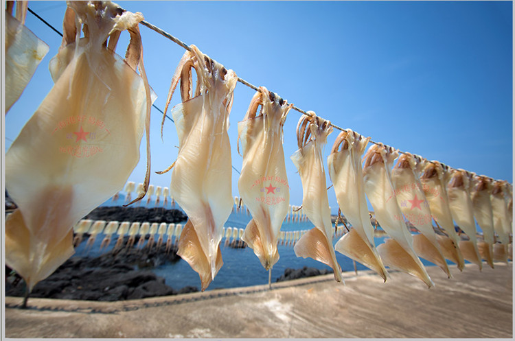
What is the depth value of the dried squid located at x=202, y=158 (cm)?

43.3

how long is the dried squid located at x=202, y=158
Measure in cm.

40.0

